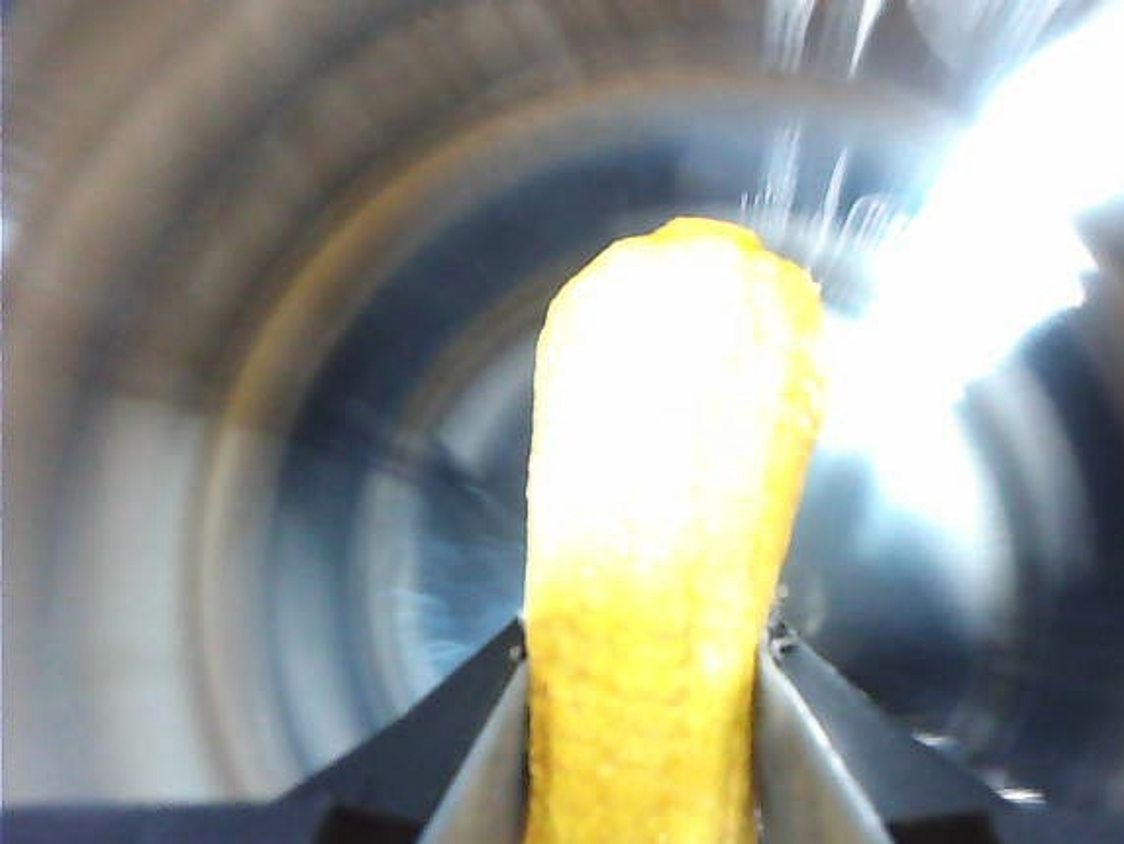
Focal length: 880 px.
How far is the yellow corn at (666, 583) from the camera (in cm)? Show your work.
Physical size ≈ 3.2 cm
Endpoints: (526, 574), (773, 591)
Size in the image = sqrt((773 - 526)^2 + (591 - 574)^2) = 248 px
Depth = focal length * physical size / size in the image = 880 * 3.2 / 248 = 11.4 cm
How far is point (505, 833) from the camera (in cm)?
10.5
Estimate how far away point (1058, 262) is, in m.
0.18
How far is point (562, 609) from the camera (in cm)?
11.0
